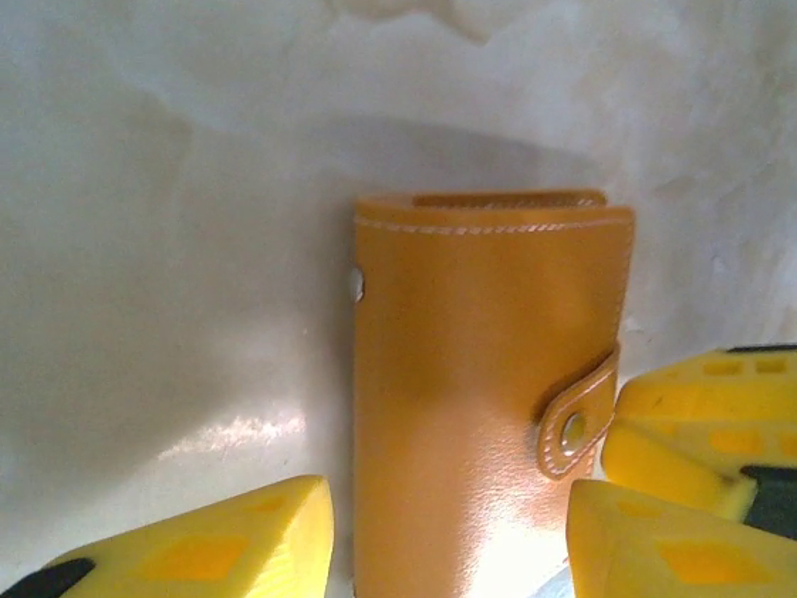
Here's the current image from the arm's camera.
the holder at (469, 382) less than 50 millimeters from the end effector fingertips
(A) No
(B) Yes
B
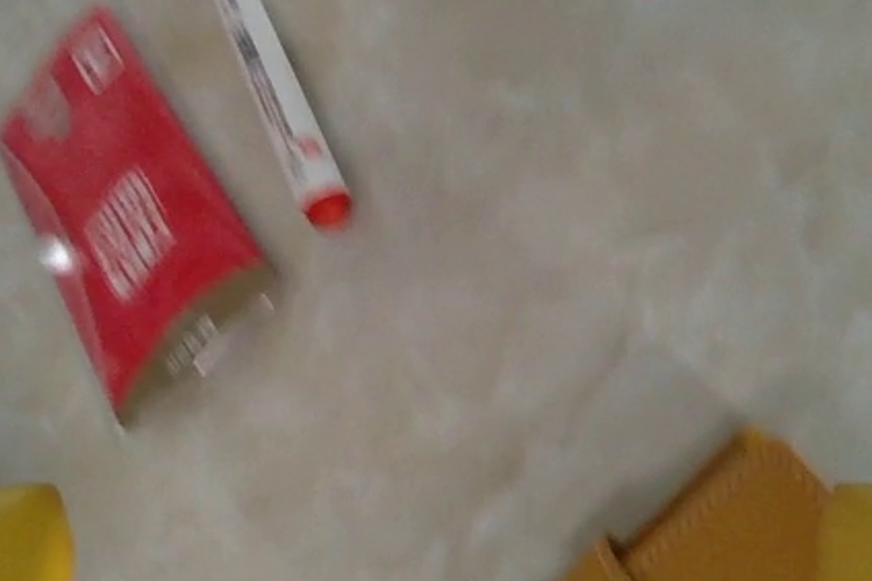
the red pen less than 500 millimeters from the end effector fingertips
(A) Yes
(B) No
A
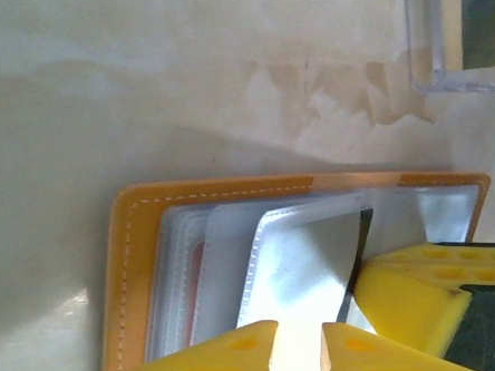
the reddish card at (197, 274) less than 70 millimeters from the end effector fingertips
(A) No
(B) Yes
B
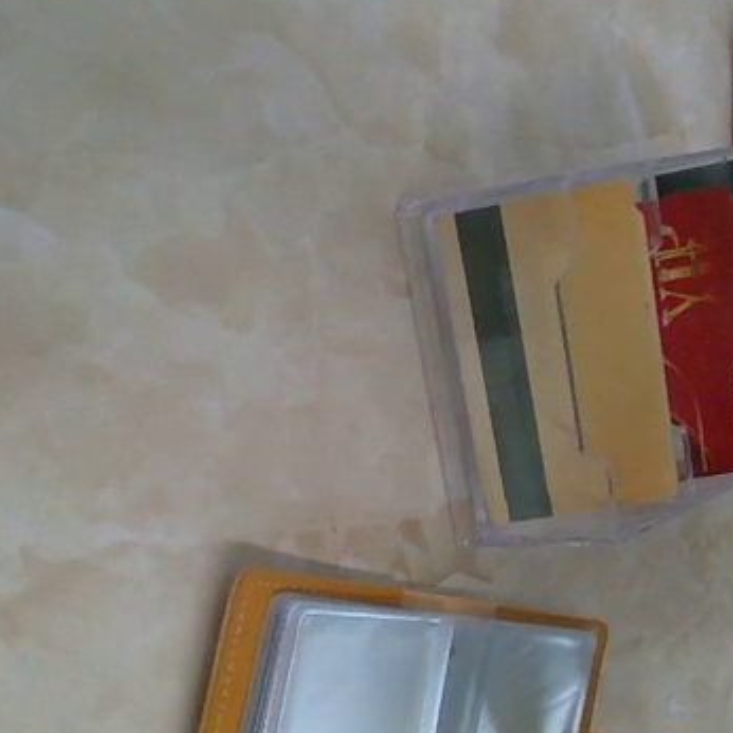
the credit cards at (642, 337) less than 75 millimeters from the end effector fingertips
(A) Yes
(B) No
B
